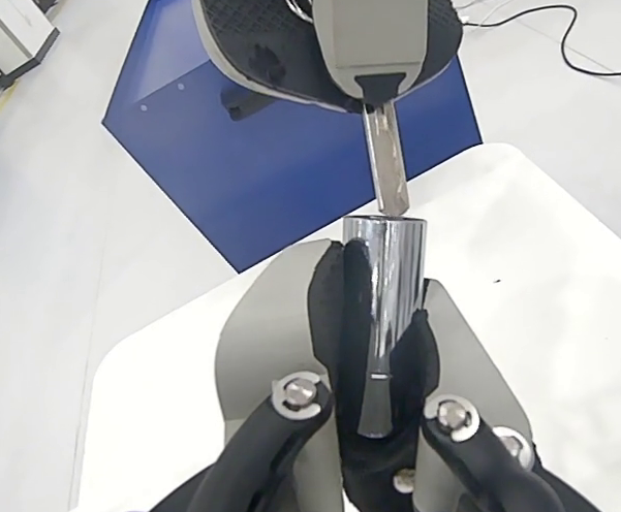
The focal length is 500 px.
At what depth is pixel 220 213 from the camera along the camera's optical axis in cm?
69.4

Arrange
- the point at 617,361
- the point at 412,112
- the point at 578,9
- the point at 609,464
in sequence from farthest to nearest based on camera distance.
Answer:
the point at 578,9 → the point at 412,112 → the point at 617,361 → the point at 609,464

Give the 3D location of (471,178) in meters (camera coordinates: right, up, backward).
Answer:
(0.189, 0.092, -0.569)

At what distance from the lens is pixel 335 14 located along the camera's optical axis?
0.315 feet

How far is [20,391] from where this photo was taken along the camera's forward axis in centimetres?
186.2

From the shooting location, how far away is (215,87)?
592 millimetres

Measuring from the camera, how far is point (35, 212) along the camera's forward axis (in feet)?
9.879

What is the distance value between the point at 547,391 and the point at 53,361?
191.2 centimetres

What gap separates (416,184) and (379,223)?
526mm

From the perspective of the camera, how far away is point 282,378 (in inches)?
3.43

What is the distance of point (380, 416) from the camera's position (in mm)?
103

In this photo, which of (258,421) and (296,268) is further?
(296,268)

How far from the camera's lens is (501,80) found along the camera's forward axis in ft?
5.929

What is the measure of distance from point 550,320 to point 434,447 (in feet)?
1.217

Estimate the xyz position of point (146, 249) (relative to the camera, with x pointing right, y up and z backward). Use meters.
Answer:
(-0.669, 0.025, -2.133)

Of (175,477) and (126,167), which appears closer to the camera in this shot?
(175,477)

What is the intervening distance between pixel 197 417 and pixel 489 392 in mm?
485

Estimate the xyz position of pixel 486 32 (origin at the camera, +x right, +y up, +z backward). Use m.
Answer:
(0.750, 0.964, -2.087)

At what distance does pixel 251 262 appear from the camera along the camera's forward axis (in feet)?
2.462

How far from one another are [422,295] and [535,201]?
0.449 metres

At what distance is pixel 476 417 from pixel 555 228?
1.439 ft

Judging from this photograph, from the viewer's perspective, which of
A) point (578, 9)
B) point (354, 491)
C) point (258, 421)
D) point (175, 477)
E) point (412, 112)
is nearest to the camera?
point (258, 421)

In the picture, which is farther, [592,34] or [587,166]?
[592,34]
